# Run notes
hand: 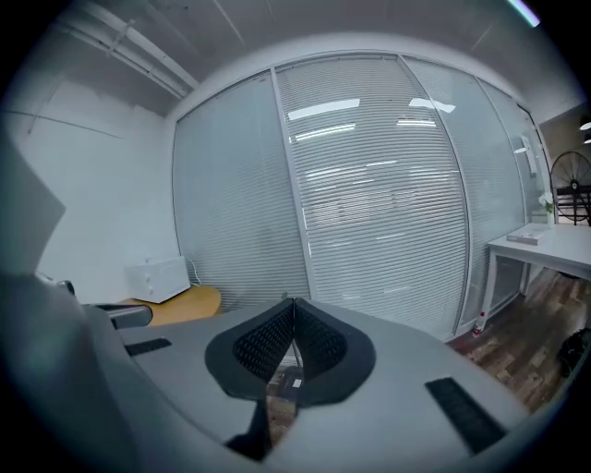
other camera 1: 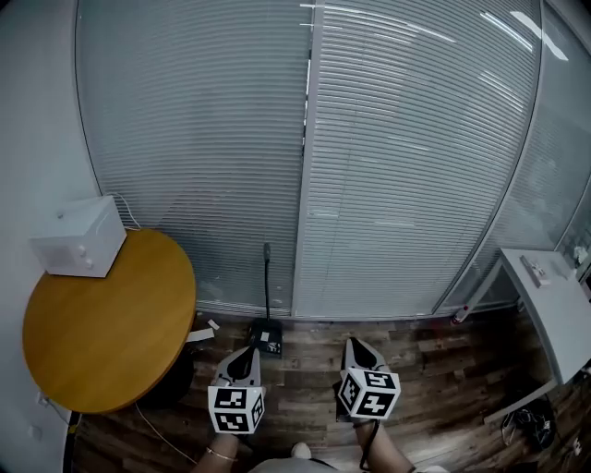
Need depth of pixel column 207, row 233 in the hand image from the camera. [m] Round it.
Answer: around 0.86 meters
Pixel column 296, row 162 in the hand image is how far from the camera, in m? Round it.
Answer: around 0.70 meters
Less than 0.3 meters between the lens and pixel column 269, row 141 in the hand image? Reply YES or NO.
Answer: NO
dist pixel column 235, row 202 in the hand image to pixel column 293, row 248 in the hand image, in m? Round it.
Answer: around 0.46 meters
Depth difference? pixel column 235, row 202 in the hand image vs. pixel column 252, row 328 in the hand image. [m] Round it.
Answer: around 0.74 meters
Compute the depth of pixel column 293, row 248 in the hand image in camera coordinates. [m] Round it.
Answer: around 0.74 meters
